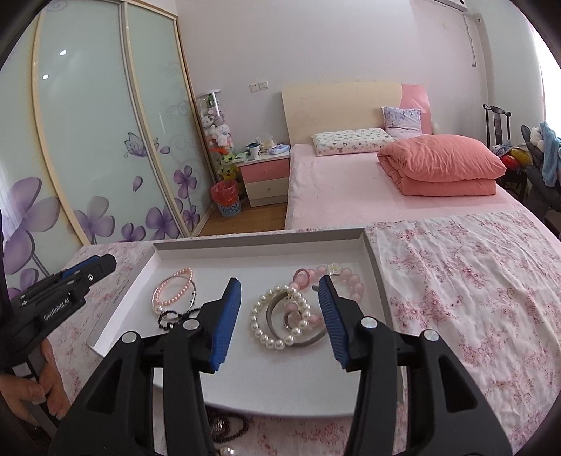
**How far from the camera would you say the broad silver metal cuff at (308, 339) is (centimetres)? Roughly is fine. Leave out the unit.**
17

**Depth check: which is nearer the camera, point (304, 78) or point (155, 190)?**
point (155, 190)

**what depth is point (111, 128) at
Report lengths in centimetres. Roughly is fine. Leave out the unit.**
90

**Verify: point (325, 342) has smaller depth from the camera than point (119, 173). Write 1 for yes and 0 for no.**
1

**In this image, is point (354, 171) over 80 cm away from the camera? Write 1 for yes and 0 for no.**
1

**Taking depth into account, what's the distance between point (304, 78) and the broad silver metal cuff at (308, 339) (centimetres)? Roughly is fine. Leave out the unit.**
211

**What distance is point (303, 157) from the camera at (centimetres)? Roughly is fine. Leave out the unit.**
163

